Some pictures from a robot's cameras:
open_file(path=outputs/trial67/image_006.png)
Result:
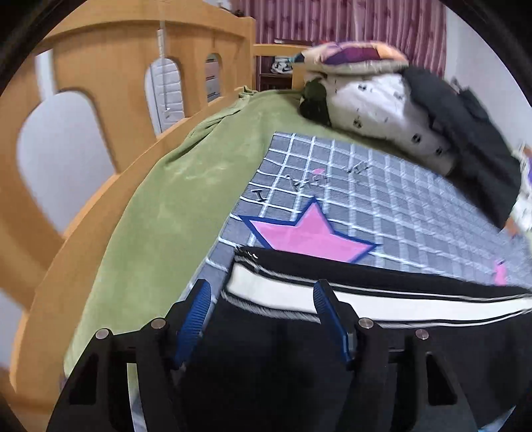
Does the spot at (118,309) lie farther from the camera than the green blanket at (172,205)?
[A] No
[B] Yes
A
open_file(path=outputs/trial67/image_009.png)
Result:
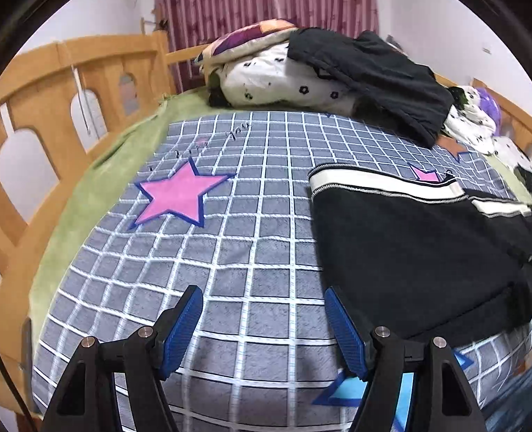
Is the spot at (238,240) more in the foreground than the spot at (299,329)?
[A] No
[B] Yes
A
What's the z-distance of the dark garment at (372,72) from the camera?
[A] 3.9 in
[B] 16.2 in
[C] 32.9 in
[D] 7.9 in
B
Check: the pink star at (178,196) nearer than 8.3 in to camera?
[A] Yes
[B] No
B
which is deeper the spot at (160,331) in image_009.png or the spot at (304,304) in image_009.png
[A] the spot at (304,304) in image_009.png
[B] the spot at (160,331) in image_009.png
A
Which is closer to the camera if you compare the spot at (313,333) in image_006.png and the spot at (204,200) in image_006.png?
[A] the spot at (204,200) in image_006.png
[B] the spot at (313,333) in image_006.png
B
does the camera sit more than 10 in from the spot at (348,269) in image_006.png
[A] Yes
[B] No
B
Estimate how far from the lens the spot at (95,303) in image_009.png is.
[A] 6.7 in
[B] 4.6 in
A
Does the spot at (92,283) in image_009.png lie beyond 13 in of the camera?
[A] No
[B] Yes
A
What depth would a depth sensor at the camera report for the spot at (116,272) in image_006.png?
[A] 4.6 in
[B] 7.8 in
B
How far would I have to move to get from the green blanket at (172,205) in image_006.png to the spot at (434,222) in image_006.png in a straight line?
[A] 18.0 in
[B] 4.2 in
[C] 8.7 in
A
